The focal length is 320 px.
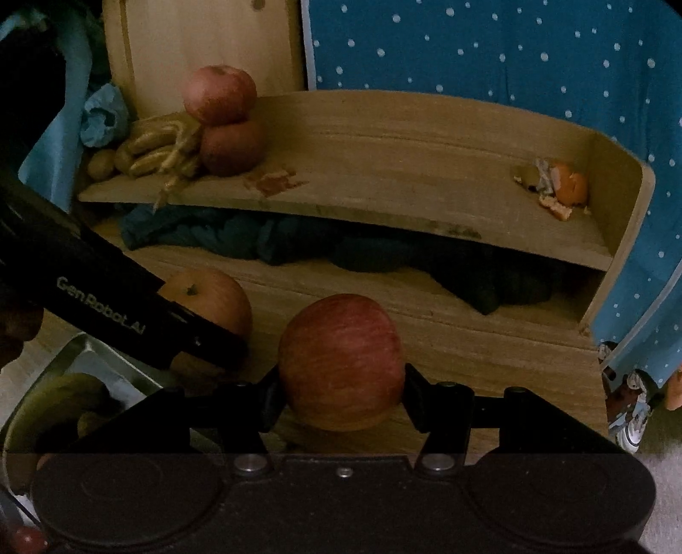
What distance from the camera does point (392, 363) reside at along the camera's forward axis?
0.108m

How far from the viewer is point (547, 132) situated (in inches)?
8.65

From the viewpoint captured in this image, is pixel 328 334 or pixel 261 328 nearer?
pixel 328 334

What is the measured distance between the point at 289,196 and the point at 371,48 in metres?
0.164

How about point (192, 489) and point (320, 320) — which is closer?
point (192, 489)

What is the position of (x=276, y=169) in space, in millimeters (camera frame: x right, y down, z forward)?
(-62, -104, 294)

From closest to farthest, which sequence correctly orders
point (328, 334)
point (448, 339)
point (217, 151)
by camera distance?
point (328, 334) < point (448, 339) < point (217, 151)

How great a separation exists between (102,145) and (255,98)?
29.5 cm

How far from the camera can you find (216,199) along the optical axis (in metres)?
0.269

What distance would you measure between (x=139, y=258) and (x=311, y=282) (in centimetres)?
21.9

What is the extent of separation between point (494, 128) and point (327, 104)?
159 mm

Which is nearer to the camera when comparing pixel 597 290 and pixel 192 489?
pixel 192 489

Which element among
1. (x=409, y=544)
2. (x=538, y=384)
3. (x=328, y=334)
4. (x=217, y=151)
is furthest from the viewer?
(x=217, y=151)

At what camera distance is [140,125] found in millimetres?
368

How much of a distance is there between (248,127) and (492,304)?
0.267 m

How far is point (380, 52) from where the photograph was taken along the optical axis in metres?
0.240

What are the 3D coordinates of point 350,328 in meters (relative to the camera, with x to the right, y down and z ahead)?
(0.003, 0.018, 0.109)

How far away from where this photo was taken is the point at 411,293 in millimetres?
249

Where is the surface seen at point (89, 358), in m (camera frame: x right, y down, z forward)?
(-0.220, 0.068, 0.208)

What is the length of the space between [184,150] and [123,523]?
32.8cm

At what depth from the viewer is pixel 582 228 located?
0.191 metres

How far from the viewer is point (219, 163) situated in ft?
0.915

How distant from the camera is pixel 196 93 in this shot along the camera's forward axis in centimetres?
23.2
